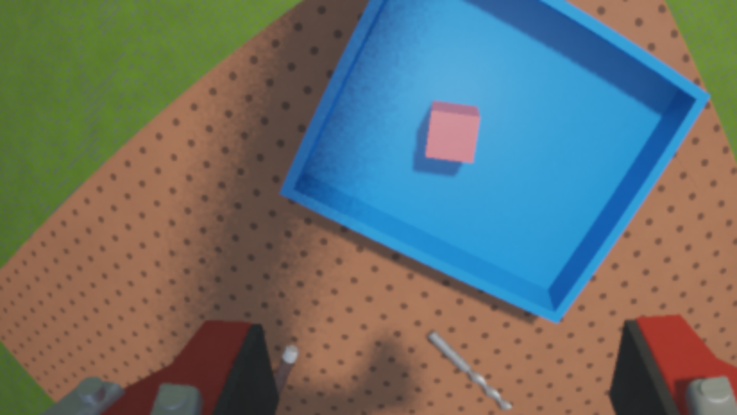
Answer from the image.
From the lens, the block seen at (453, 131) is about 252 mm away.
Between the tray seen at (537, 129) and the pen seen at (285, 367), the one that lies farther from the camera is the pen.
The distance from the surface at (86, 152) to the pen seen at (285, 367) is 1032 mm.
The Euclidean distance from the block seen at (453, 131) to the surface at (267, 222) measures 119 mm.
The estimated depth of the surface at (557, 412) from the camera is 340 mm.
